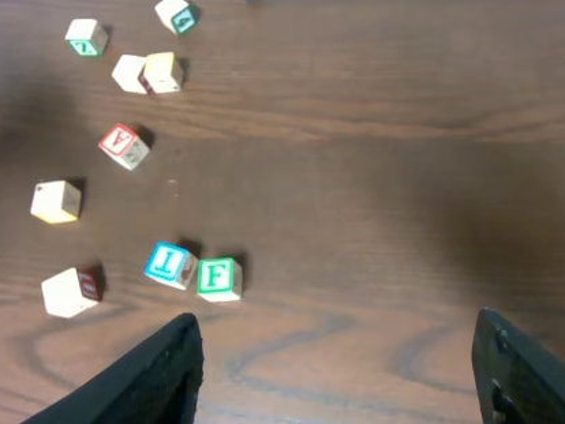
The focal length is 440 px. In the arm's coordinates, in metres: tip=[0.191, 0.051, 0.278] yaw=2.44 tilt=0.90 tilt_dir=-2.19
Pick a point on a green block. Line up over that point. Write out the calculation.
Green block: pixel (219, 271)
Spot straight below the gripper: (364, 397)
Error right in the image ≈ -0.119 m
Error up in the image ≈ 0.094 m
Image right, in the arm's axes = (cos(yaw), sin(yaw)) = (cos(2.44), sin(2.44)) = (-0.764, 0.645)
Image up, in the arm's axes = (-sin(yaw), cos(yaw)) = (-0.645, -0.764)
Move = error right × image right + error up × image up = -0.119 × (-0.764, 0.645) + 0.094 × (-0.645, -0.764) = (0.030, -0.149) m
Target = tip + move = (0.191, 0.051) + (0.030, -0.149) = (0.221, -0.098) m
Length of the move = √(0.030² + (-0.149)²) = 0.152 m
Lined up before moving (within 0.02 m)? 0.152 ≥ 0.02, so no
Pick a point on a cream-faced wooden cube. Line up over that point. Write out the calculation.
Cream-faced wooden cube: pixel (55, 209)
Spot straight below the gripper: (364, 397)
Error right in the image ≈ -0.286 m
Error up in the image ≈ 0.157 m
Image right, in the arm's axes = (cos(yaw), sin(yaw)) = (cos(2.44), sin(2.44)) = (-0.764, 0.645)
Image up, in the arm's axes = (-sin(yaw), cos(yaw)) = (-0.645, -0.764)
Move = error right × image right + error up × image up = -0.286 × (-0.764, 0.645) + 0.157 × (-0.645, -0.764) = (0.117, -0.304) m
Target = tip + move = (0.191, 0.051) + (0.117, -0.304) = (0.308, -0.253) m
Length of the move = √(0.117² + (-0.304)²) = 0.326 m
Lined up before moving (within 0.02 m)? 0.326 ≥ 0.02, so no
